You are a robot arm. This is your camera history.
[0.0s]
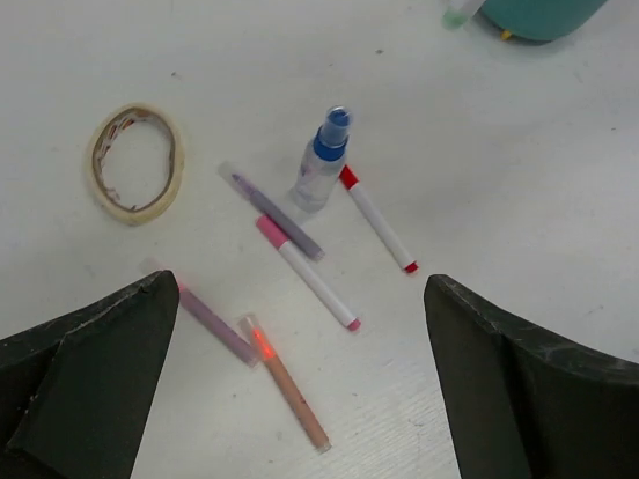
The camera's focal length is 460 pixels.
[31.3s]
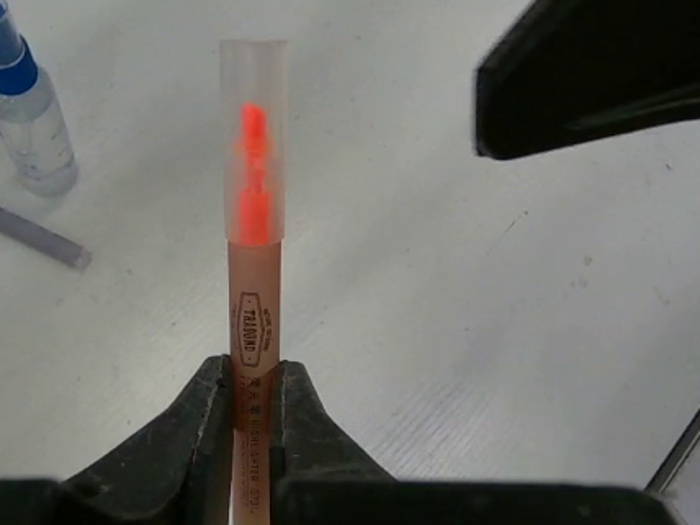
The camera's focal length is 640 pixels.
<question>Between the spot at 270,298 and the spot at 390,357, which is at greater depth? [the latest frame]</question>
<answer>the spot at 390,357</answer>
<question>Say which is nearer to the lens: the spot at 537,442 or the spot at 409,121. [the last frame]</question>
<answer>the spot at 537,442</answer>
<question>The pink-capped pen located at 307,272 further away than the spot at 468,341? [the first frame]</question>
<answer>yes</answer>
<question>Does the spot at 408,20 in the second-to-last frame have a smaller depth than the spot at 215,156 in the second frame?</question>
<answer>no</answer>
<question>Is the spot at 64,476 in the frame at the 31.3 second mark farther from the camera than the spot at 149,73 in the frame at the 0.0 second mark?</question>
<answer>no</answer>
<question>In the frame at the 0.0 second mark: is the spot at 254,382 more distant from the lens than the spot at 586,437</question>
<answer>yes</answer>
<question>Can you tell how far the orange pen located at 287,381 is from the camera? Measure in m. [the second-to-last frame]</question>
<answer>roughly 0.35 m</answer>
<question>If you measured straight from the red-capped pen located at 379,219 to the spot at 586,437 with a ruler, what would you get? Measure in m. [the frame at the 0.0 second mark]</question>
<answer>roughly 0.35 m</answer>
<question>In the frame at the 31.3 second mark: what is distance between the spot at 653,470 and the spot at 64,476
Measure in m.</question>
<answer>roughly 0.33 m</answer>
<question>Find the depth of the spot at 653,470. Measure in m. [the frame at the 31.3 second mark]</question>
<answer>roughly 0.38 m</answer>
